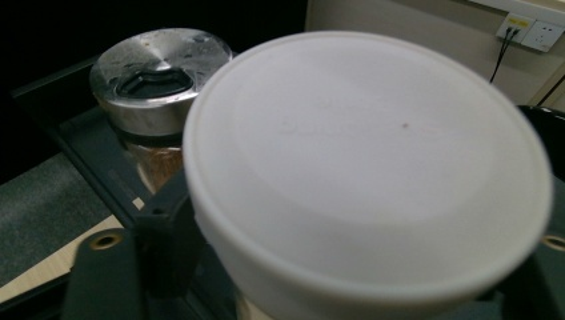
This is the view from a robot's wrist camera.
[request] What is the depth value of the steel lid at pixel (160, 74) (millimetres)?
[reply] 134 millimetres
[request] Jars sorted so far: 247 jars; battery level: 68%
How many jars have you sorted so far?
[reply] 247 jars
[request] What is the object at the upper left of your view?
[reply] It is a clear jar with a shiny metal top and something brown inside.
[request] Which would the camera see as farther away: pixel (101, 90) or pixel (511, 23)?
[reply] pixel (511, 23)
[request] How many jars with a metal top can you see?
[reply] Just one.
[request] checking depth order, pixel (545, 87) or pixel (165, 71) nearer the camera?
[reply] pixel (165, 71)
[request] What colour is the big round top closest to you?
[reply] It is white.
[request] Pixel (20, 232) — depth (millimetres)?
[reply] 1169 millimetres
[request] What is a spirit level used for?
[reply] It is used to check whether a surface is perfectly horizontal or vertical.
